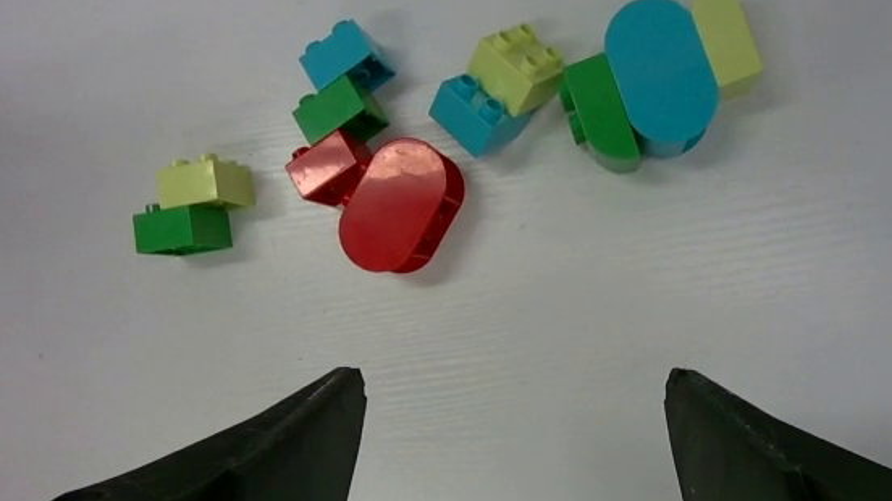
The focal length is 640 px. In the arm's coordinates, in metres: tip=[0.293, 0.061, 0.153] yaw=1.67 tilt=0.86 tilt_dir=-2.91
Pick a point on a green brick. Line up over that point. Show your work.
Green brick: at (181, 230)
Spot straight below the gripper: (570, 336)
Offset right in the image ≈ -0.181 m
Offset up in the image ≈ 0.051 m
Image right, in the arm's axes = (cos(yaw), sin(yaw)) = (cos(1.67), sin(1.67)) = (-0.099, 0.995)
Image up, in the arm's axes = (-sin(yaw), cos(yaw)) = (-0.995, -0.099)
Move = offset right * image right + offset up * image up = -0.181 * (-0.099, 0.995) + 0.051 * (-0.995, -0.099) = (-0.033, -0.185) m
Target = tip + move = (0.293, 0.061) + (-0.033, -0.185) = (0.260, -0.124) m
Length of the move = sqrt((-0.033)^2 + (-0.185)^2) = 0.188 m
Lined up before the move (within 0.02 m)? 0.188 >= 0.02, so no
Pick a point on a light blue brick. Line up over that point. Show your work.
Light blue brick: at (464, 110)
Spot straight below the gripper: (570, 336)
Offset right in the image ≈ -0.041 m
Offset up in the image ≈ 0.100 m
Image right, in the arm's axes = (cos(yaw), sin(yaw)) = (cos(1.67), sin(1.67)) = (-0.099, 0.995)
Image up, in the arm's axes = (-sin(yaw), cos(yaw)) = (-0.995, -0.099)
Move = offset right * image right + offset up * image up = -0.041 * (-0.099, 0.995) + 0.100 * (-0.995, -0.099) = (-0.095, -0.051) m
Target = tip + move = (0.293, 0.061) + (-0.095, -0.051) = (0.198, 0.010) m
Length of the move = sqrt((-0.095)^2 + (-0.051)^2) = 0.108 m
Lined up before the move (within 0.02 m)? 0.108 >= 0.02, so no
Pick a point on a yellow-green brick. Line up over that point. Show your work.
Yellow-green brick: at (214, 181)
Spot straight below the gripper: (570, 336)
Offset right in the image ≈ -0.164 m
Offset up in the image ≈ 0.075 m
Image right, in the arm's axes = (cos(yaw), sin(yaw)) = (cos(1.67), sin(1.67)) = (-0.099, 0.995)
Image up, in the arm's axes = (-sin(yaw), cos(yaw)) = (-0.995, -0.099)
Move = offset right * image right + offset up * image up = -0.164 * (-0.099, 0.995) + 0.075 * (-0.995, -0.099) = (-0.058, -0.171) m
Target = tip + move = (0.293, 0.061) + (-0.058, -0.171) = (0.235, -0.110) m
Length of the move = sqrt((-0.058)^2 + (-0.171)^2) = 0.181 m
Lined up before the move (within 0.02 m)? 0.181 >= 0.02, so no
